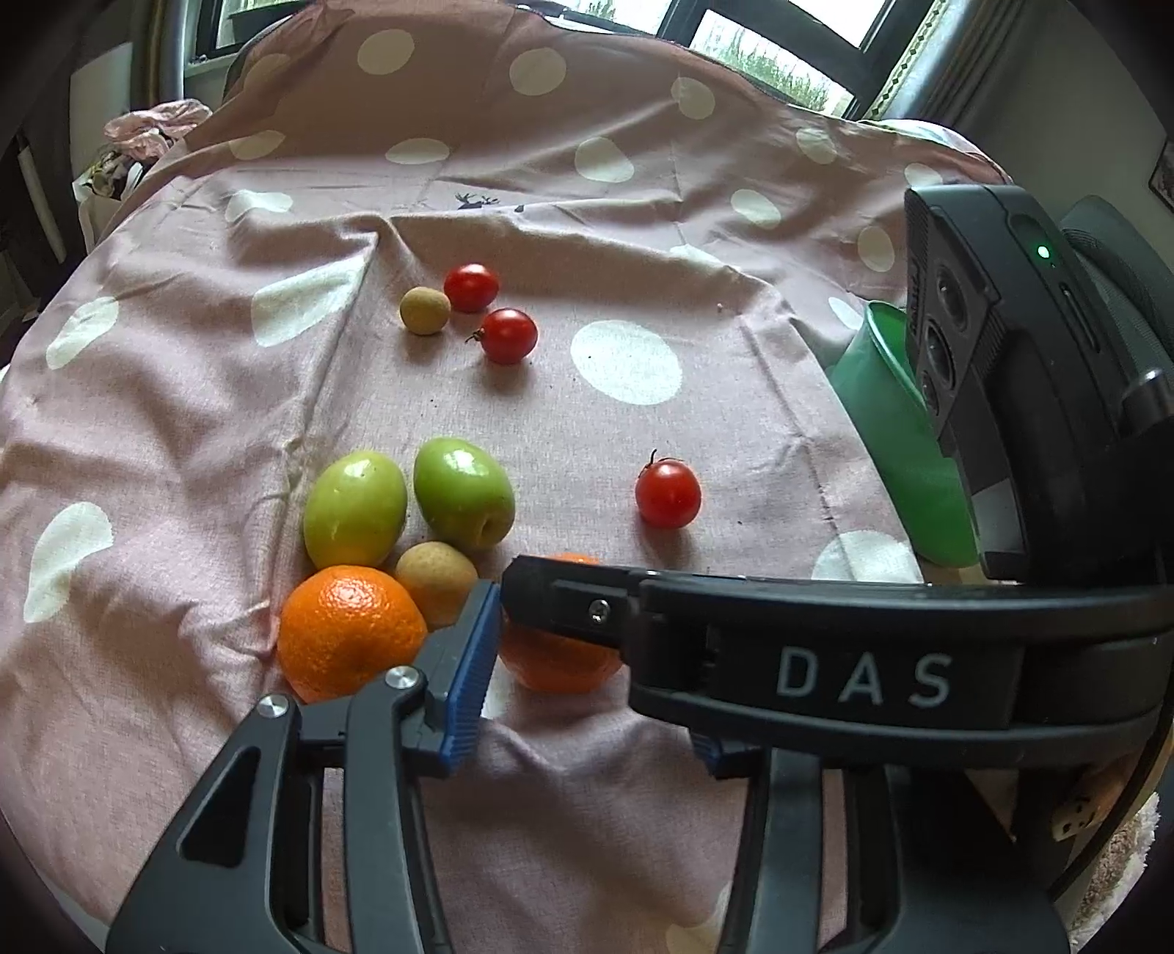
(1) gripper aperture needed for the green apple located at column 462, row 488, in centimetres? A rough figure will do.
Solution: 3
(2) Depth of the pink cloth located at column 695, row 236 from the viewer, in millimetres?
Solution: 388
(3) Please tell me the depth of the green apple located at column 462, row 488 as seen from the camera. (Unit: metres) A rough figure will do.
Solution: 0.14
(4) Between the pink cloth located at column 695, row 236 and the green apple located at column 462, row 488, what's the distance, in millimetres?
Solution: 374
